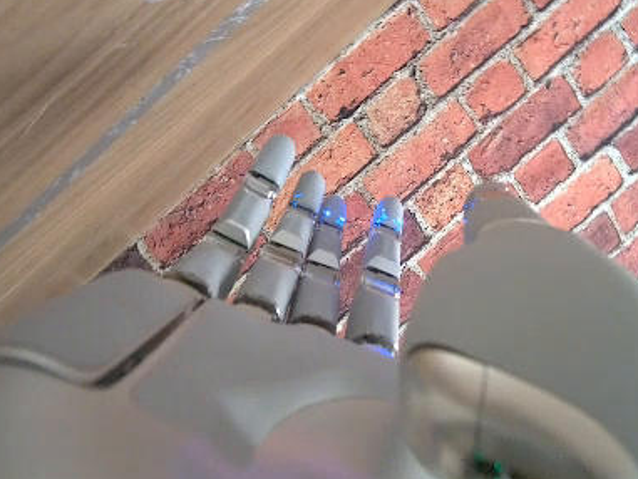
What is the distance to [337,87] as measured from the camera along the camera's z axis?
0.521m

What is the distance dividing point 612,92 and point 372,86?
1.201ft

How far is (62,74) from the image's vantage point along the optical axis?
19.7cm

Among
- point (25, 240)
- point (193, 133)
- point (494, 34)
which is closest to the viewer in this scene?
point (25, 240)

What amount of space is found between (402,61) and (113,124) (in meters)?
0.395

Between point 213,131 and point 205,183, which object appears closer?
point 213,131

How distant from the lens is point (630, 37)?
0.521 meters

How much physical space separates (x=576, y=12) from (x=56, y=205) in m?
0.679

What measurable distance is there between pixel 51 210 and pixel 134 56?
150 millimetres

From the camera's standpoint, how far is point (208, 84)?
316mm

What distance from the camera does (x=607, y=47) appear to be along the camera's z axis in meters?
0.521

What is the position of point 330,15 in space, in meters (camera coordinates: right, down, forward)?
(0.014, -0.213, 0.382)

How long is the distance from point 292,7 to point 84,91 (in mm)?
174

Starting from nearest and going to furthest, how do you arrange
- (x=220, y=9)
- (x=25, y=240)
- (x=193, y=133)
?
(x=220, y=9) < (x=25, y=240) < (x=193, y=133)

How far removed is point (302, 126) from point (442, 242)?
10.13 inches

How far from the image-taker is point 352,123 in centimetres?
52.5

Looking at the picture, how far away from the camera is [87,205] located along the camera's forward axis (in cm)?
34.3

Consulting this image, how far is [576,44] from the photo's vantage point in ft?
1.707

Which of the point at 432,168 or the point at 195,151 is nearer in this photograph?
the point at 195,151

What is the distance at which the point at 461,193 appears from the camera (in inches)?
21.11

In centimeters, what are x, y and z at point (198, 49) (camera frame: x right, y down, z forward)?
(-8.2, -12.2, 26.5)

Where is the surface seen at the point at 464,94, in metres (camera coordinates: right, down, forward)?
(0.212, -0.194, 0.523)

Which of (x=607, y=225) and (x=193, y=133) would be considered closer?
(x=193, y=133)
